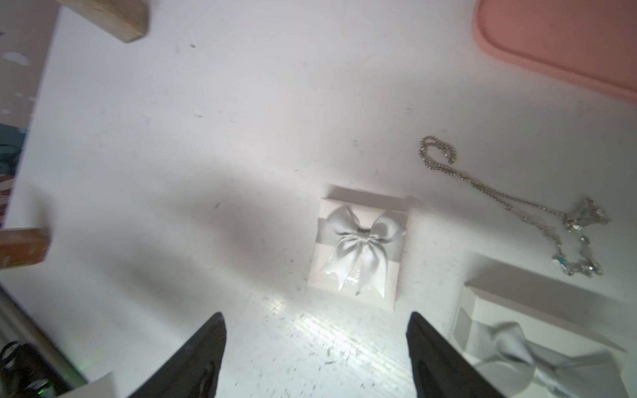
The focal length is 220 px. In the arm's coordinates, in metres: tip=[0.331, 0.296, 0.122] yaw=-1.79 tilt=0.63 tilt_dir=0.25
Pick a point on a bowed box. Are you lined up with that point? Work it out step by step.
Bowed box: at (358, 251)
Where the gripper would land, going straight down: (353, 274)
Error right in the image ≈ 0.005 m
Error up in the image ≈ 0.019 m
Image right, in the arm's axes = (cos(yaw), sin(yaw)) = (cos(-1.79), sin(-1.79)) = (-0.217, -0.976)
Image up, in the arm's axes = (-sin(yaw), cos(yaw)) = (0.976, -0.217)
Move = error right × image right + error up × image up = 0.005 × (-0.217, -0.976) + 0.019 × (0.976, -0.217) = (0.017, -0.009) m
New position = tip + move = (0.331, 0.296) + (0.017, -0.009) = (0.348, 0.287) m
Distance to move = √(0.017² + (-0.009)²) = 0.019 m
Lined up (within 0.02 m)? 0.019 < 0.02, so yes
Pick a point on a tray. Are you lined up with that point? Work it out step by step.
Tray: at (568, 45)
Where the gripper would land, going straight down: (353, 274)
Error right in the image ≈ 0.154 m
Error up in the image ≈ 0.160 m
Image right, in the arm's axes = (cos(yaw), sin(yaw)) = (cos(-1.79), sin(-1.79)) = (-0.217, -0.976)
Image up, in the arm's axes = (-sin(yaw), cos(yaw)) = (0.976, -0.217)
Move = error right × image right + error up × image up = 0.154 × (-0.217, -0.976) + 0.160 × (0.976, -0.217) = (0.123, -0.185) m
New position = tip + move = (0.331, 0.296) + (0.123, -0.185) = (0.454, 0.111) m
Distance to move = √(0.123² + (-0.185)²) = 0.222 m
Lined up (within 0.02 m)? 0.222 ≥ 0.02, so no
